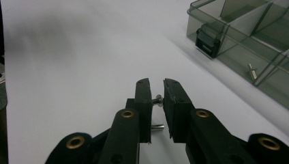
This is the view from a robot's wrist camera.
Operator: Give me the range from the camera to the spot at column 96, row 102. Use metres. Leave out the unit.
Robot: 0.144
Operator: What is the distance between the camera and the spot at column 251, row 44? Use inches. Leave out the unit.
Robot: 4.7
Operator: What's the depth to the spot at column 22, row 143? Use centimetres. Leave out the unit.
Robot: 12.5
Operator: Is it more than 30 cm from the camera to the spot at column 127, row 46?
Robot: no
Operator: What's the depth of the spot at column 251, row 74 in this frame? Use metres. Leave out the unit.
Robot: 0.136
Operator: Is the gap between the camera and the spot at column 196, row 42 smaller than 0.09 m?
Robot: no
